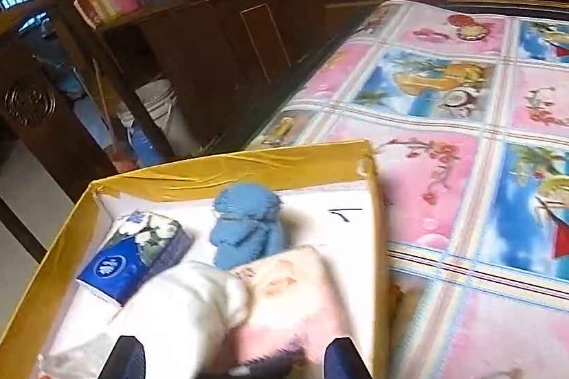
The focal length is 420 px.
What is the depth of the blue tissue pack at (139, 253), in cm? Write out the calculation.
Real size ≈ 7.2 cm
Edge pixels: (104, 299), (167, 218)
Apparent size = √((167 - 104)² + (299 - 218)²) = 103 px
Depth = focal length × real size / apparent size = 420 × 7.2 / 103 = 29.4 cm
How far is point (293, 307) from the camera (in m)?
0.211
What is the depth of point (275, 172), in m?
0.299
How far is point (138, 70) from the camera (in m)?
2.022
